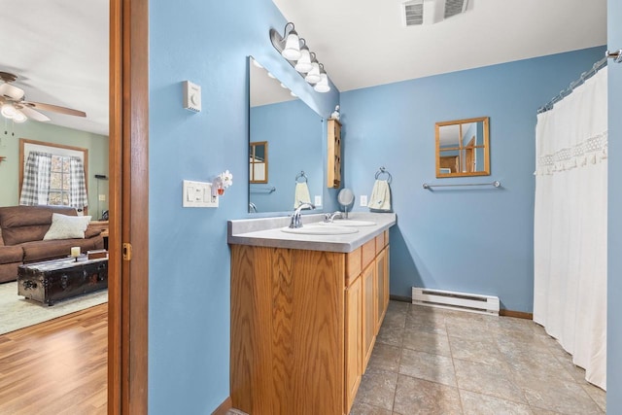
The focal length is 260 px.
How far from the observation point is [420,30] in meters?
1.95

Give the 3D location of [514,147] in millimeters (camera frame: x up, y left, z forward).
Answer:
(543, -1833, 2377)

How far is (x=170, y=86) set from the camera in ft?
3.33

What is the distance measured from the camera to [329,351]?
3.67 ft

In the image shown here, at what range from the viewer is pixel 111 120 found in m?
0.93

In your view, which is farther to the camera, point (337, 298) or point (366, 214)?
point (366, 214)

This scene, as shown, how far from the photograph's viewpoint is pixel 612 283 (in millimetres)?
983

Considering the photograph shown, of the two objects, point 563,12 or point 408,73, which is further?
point 408,73

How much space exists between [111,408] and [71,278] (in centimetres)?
241

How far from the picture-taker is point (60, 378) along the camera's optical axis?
1531 mm

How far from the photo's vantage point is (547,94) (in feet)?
7.49

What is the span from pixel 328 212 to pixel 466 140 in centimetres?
151

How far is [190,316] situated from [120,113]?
820 mm

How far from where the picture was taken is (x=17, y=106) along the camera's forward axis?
292cm

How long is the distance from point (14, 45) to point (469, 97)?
4.07 m

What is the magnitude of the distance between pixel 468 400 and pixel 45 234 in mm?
5259

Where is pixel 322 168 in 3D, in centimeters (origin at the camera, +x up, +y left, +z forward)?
(37, -11, 250)

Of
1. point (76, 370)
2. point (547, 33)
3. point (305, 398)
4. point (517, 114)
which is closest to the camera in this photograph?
point (305, 398)

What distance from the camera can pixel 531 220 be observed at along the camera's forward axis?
91.9 inches

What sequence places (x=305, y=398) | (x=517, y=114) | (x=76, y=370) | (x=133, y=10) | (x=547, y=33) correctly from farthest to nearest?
(x=517, y=114) > (x=547, y=33) > (x=76, y=370) > (x=305, y=398) > (x=133, y=10)

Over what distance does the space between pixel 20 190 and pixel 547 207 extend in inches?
270

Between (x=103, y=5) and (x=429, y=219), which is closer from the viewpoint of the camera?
(x=103, y=5)

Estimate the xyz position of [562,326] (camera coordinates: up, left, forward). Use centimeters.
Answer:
(-84, -178, 187)
